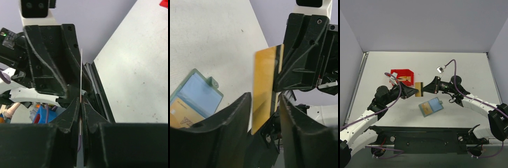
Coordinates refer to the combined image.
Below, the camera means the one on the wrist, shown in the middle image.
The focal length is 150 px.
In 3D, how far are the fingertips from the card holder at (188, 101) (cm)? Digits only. 24
